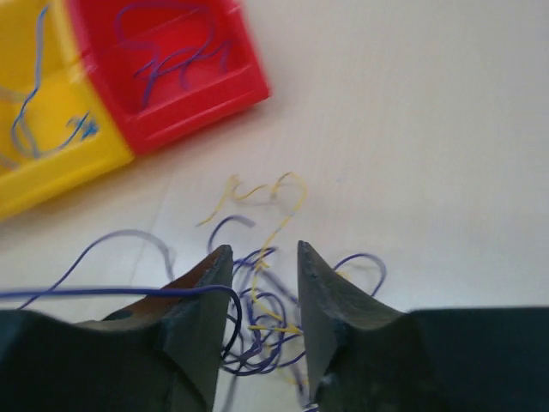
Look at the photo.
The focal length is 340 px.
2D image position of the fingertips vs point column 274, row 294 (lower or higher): Higher
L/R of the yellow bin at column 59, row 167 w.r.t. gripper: Left
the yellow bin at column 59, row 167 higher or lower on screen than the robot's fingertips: Higher
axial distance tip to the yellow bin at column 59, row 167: 9.8 cm
